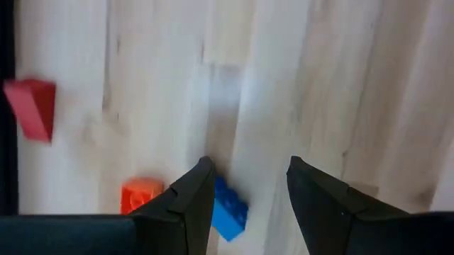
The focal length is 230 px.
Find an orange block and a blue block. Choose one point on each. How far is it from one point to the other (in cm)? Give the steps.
Orange block: pixel (142, 196), depth ≈ 20.5 cm
Blue block: pixel (228, 208), depth ≈ 19.0 cm
Difference in the image plane ≈ 7.8 cm
Depth difference = 20.5 - 19.0 = 1.5 cm
Total distance = √(difference in the image plane² + depth difference²) = √(7.8² + 1.5²) = 7.9 cm
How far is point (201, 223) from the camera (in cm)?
7.7
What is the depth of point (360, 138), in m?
0.191
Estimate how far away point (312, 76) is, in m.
0.189
